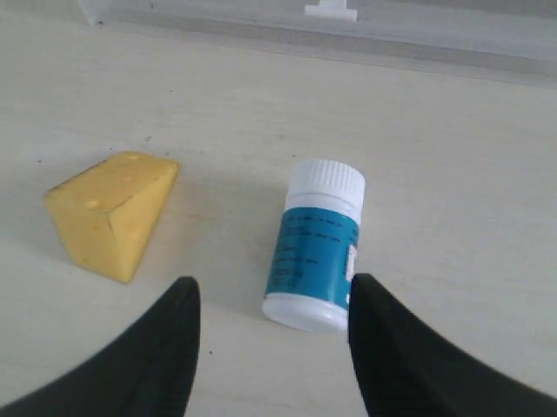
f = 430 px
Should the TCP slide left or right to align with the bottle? right
